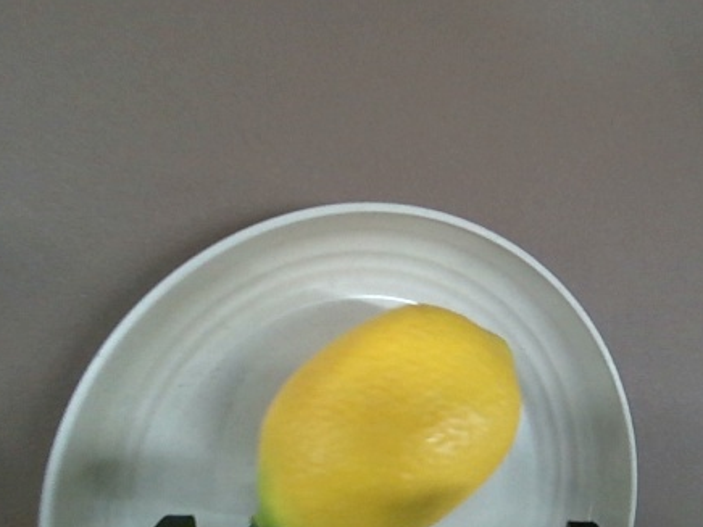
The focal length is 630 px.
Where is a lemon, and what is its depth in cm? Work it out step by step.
Location: (389, 429)
Endpoints: (264, 417), (511, 441)
Span in pixels = √((511 − 264)² + (441 − 417)²) = 248 px
Physical span ≈ 6.7 cm
Distance from the camera = focal length × physical span ÷ span in pixels = 630 × 6.7 ÷ 248 = 17.0 cm
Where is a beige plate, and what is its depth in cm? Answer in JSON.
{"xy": [191, 356], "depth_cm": 18.9}
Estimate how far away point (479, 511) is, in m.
0.229
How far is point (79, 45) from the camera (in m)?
0.192
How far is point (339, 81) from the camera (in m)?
0.219
